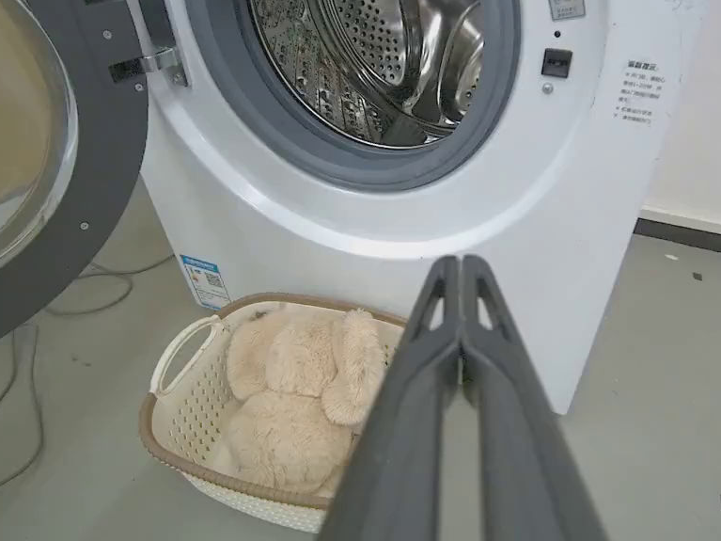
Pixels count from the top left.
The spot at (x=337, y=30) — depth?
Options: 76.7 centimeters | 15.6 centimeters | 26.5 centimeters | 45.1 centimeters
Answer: 76.7 centimeters
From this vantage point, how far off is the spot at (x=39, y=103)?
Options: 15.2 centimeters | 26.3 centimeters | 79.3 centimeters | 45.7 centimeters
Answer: 45.7 centimeters
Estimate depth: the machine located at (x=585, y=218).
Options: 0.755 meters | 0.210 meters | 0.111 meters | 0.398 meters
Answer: 0.398 meters
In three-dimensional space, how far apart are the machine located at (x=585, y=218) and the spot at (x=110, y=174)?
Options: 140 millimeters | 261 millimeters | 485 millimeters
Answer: 485 millimeters
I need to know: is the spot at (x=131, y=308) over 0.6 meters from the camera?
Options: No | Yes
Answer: Yes
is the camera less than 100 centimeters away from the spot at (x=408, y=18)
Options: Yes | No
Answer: Yes
